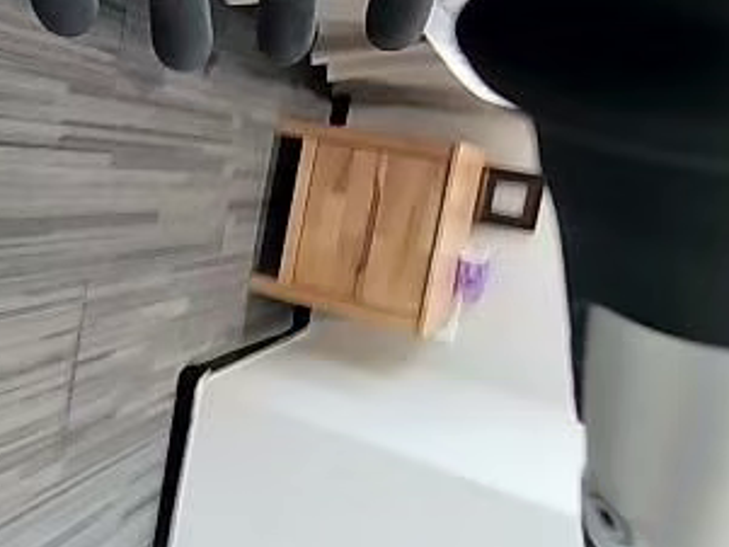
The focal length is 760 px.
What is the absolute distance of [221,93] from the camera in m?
1.100

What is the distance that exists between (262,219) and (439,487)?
0.530 m

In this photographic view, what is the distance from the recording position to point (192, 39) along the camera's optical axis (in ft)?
0.544

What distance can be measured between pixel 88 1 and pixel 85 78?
2.536 ft

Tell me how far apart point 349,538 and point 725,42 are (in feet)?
3.844

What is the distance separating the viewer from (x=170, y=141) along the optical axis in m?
1.023

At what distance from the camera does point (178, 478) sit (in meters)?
1.237

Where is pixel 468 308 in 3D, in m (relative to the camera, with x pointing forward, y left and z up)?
(1.488, -0.195, -0.064)

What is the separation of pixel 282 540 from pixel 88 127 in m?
0.694

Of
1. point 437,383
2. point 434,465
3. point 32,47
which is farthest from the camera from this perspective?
point 437,383

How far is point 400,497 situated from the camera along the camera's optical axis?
113.2 cm

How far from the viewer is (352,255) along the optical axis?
1.303m

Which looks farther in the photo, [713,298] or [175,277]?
[175,277]

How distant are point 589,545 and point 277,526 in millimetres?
1143

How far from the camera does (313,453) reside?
1.169 metres

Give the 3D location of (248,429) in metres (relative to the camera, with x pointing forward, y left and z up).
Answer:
(1.199, 0.186, -0.244)

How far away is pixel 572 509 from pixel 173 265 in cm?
64.9

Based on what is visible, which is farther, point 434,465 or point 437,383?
point 437,383

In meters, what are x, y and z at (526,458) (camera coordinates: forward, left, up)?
(1.208, -0.240, -0.278)

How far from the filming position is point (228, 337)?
1324mm

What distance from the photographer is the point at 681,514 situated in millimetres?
98

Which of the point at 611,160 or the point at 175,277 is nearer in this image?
the point at 611,160

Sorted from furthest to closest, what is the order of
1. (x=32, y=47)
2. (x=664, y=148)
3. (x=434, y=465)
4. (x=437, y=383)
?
(x=437, y=383) > (x=434, y=465) > (x=32, y=47) > (x=664, y=148)
